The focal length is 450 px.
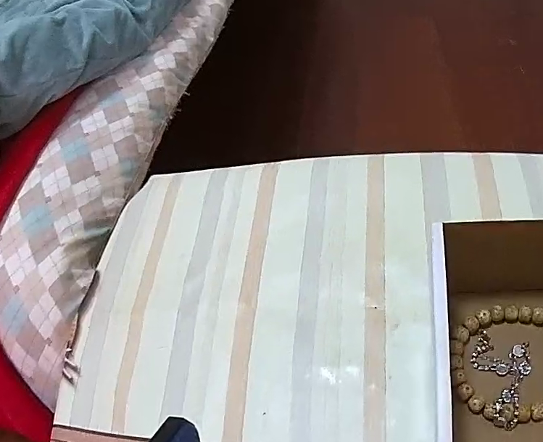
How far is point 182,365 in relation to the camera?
27.5 cm

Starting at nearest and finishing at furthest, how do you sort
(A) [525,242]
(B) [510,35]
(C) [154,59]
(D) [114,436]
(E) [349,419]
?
1. (A) [525,242]
2. (E) [349,419]
3. (D) [114,436]
4. (C) [154,59]
5. (B) [510,35]

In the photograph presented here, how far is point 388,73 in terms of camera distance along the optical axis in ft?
3.697

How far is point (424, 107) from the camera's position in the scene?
1009mm

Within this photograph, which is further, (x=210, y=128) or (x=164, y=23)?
(x=210, y=128)

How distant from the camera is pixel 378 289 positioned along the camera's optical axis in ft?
0.875

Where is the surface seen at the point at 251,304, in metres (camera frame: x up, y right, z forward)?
(-0.053, -0.014, 0.287)

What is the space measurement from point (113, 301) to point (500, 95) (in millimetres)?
1020

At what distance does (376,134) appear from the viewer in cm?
98.8

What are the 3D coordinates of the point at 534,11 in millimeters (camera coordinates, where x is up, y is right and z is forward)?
(770, 837, 1221)

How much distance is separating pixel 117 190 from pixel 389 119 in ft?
2.414

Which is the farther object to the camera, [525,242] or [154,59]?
[154,59]

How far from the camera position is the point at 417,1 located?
1.377 m

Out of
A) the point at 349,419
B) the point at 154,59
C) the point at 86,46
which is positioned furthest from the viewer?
the point at 154,59

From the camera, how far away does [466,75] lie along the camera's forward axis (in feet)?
3.466

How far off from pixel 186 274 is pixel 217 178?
9.0 centimetres

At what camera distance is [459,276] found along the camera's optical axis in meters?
0.230

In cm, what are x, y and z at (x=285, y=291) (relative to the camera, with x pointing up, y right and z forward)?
(-4.5, 0.9, 28.5)

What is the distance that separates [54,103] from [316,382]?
0.436 m

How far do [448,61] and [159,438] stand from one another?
4.056ft

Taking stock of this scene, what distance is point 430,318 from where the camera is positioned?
0.245 metres

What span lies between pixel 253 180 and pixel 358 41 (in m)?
1.085

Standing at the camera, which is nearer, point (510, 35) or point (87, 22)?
point (87, 22)
